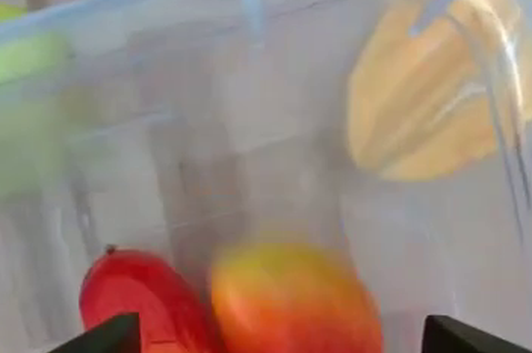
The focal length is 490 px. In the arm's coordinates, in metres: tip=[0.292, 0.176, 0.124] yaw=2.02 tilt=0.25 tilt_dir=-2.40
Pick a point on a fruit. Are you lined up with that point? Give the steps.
Fruit: at (293, 308)
Spot straight below the gripper: (279, 275)
Offset right in the image ≈ 0.006 m
Offset up in the image ≈ -0.012 m
Image right, in the arm's axes = (cos(yaw), sin(yaw)) = (cos(2.02), sin(2.02)) = (-0.434, 0.901)
Image up, in the arm's axes = (-sin(yaw), cos(yaw)) = (-0.901, -0.434)
Move = offset right × image right + offset up × image up = 0.006 × (-0.434, 0.901) + (-0.012) × (-0.901, -0.434) = (0.008, 0.011) m
Target = tip + move = (0.292, 0.176) + (0.008, 0.011) = (0.300, 0.187) m
Distance to move = √(0.008² + 0.011²) = 0.014 m
Lined up (within 0.02 m)? 0.014 < 0.02, so yes
